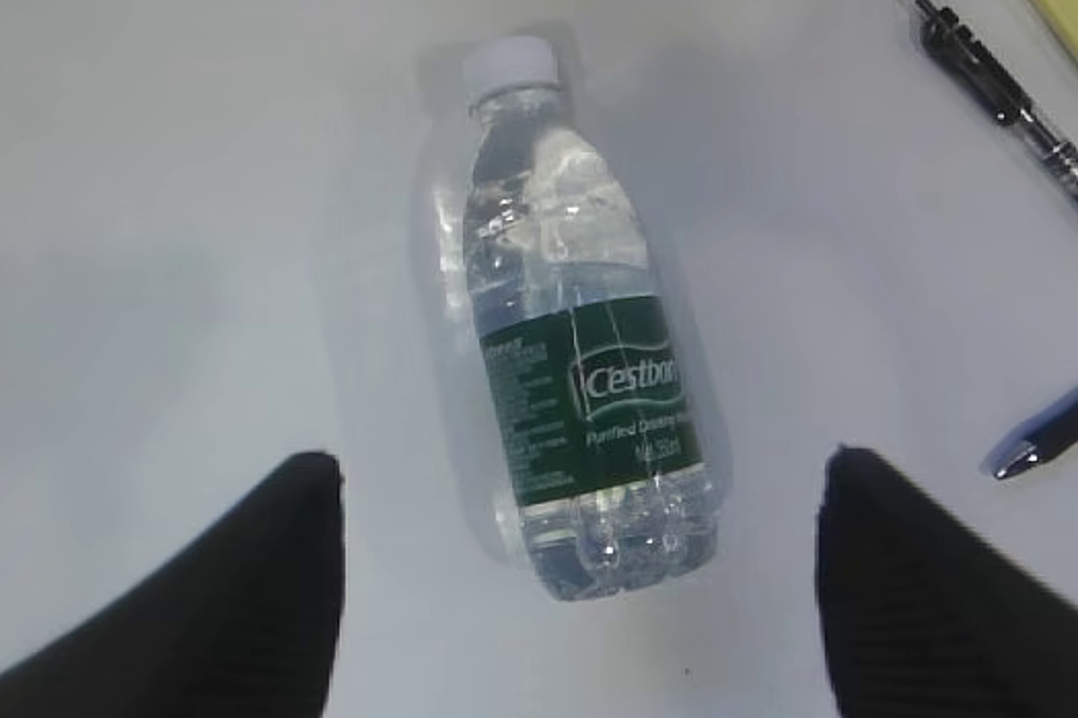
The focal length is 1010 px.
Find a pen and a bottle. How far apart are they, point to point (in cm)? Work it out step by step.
Pen: at (949, 42), depth ≈ 37.5 cm
Bottle: at (612, 484), depth ≈ 28.9 cm
Gap across the image ≈ 19.3 cm
Depth gap = 37.5 − 28.9 = 8.6 cm
Total distance = √(gap across the image² + depth gap²) = √(19.3² + 8.6²) = 21.1 cm
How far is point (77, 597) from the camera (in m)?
0.326
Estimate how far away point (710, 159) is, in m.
0.369
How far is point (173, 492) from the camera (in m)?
0.335
